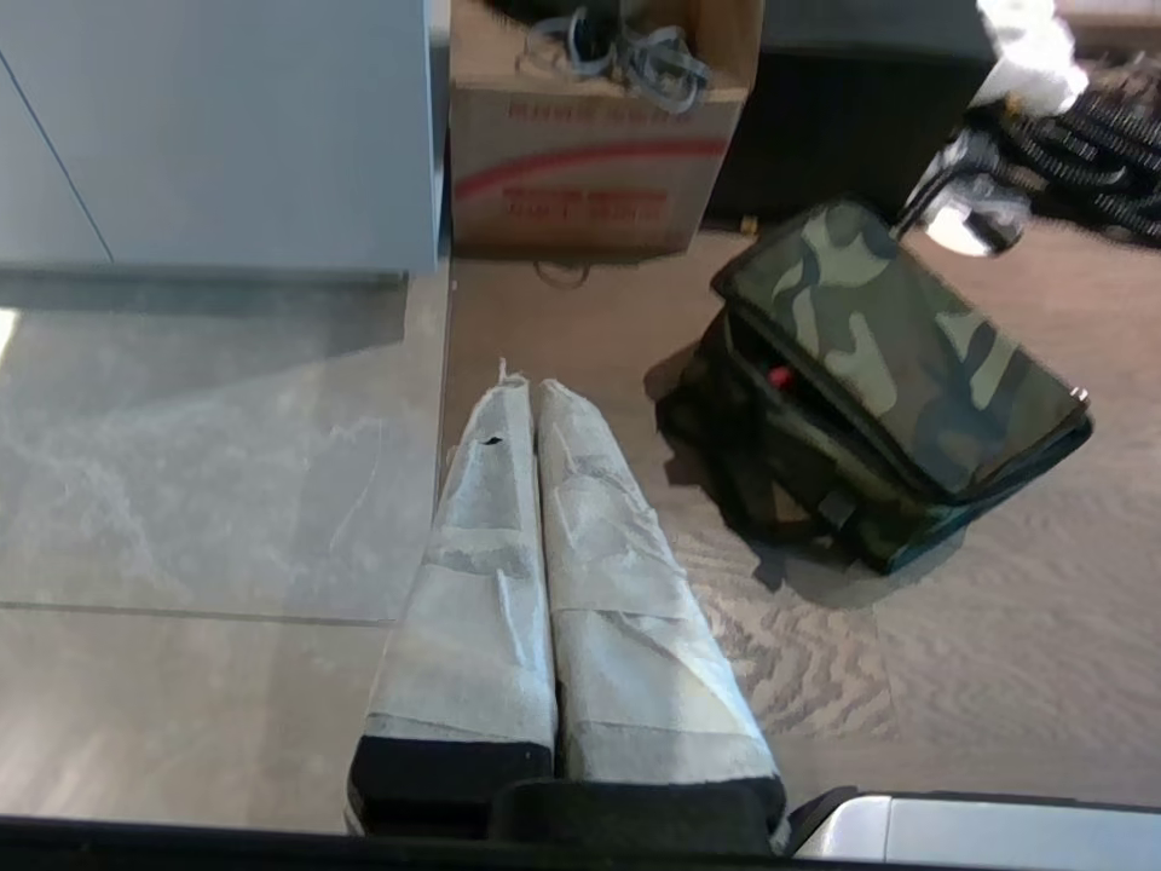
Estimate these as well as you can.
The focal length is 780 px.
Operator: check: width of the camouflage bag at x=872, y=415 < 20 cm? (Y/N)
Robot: N.
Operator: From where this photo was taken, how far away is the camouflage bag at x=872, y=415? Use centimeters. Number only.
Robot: 66.8
